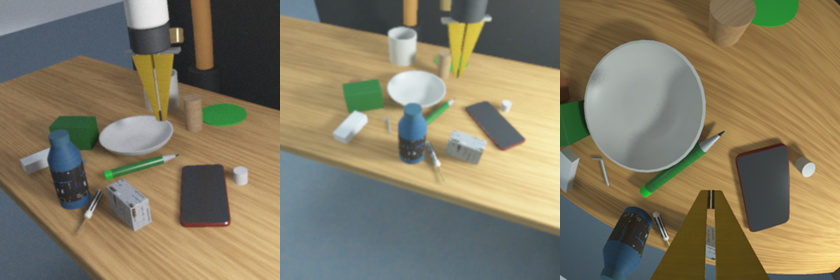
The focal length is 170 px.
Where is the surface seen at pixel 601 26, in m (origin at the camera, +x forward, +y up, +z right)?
(0.163, 0.147, -0.134)

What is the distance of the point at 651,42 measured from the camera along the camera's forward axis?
144 millimetres

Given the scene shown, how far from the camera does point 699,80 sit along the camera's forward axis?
0.155 m

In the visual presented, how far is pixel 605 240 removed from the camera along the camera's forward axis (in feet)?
4.084

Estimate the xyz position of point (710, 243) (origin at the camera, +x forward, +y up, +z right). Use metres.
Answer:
(0.211, -0.148, 0.013)

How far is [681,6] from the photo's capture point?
15.6cm

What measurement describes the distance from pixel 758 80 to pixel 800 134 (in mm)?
92

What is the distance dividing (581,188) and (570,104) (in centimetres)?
15.7

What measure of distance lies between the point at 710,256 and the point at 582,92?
30.0 cm

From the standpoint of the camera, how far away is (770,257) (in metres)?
0.278

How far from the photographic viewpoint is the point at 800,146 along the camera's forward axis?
0.201 metres

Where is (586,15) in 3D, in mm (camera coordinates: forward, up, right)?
(156, 173, -167)

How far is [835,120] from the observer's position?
187 millimetres

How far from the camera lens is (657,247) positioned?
0.890 ft

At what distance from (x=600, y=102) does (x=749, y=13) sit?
0.184m

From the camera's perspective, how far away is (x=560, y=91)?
17.3cm

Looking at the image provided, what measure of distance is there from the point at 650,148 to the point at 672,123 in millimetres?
40
